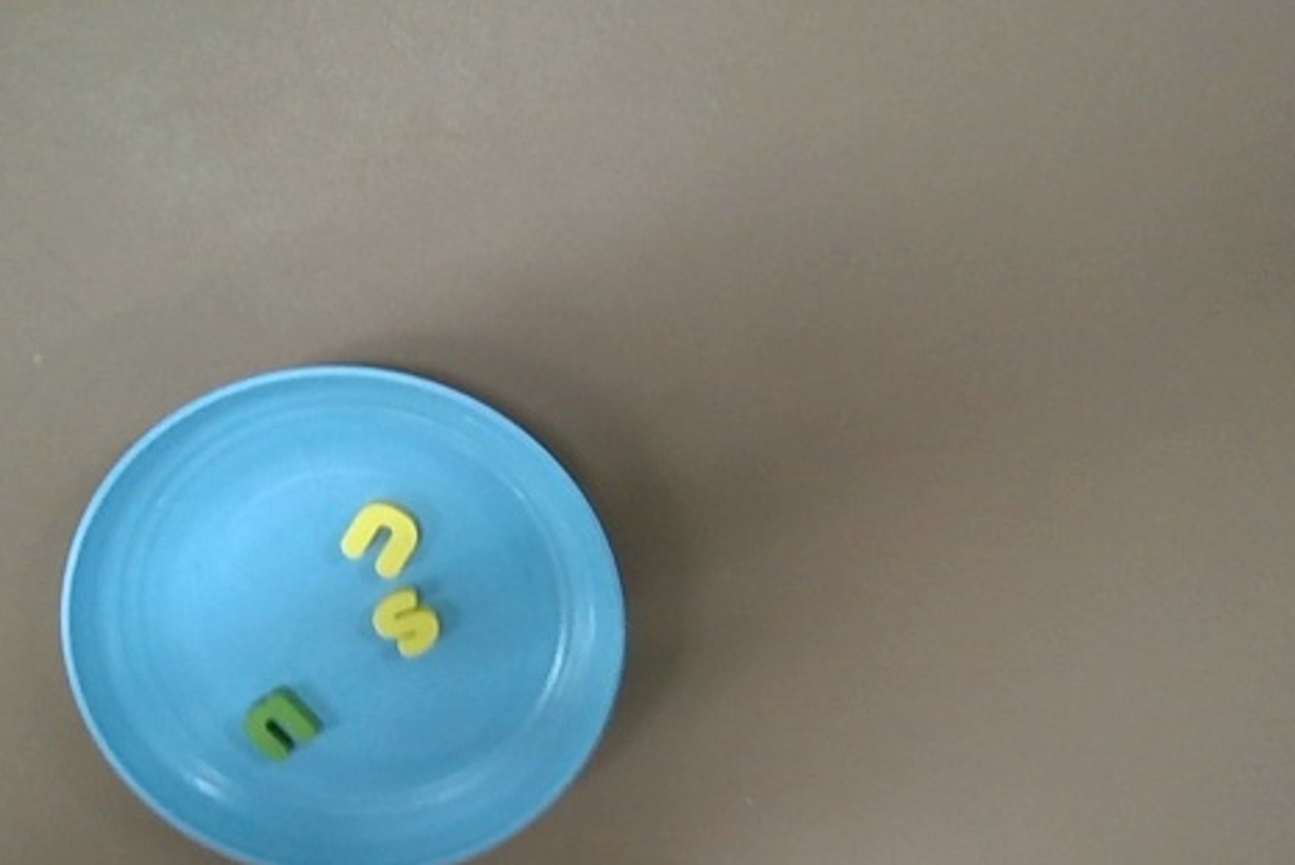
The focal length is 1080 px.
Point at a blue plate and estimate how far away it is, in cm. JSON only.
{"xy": [212, 591], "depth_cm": 39.4}
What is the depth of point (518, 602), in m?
0.41
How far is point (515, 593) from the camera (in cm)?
40.7
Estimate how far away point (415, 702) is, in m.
0.42
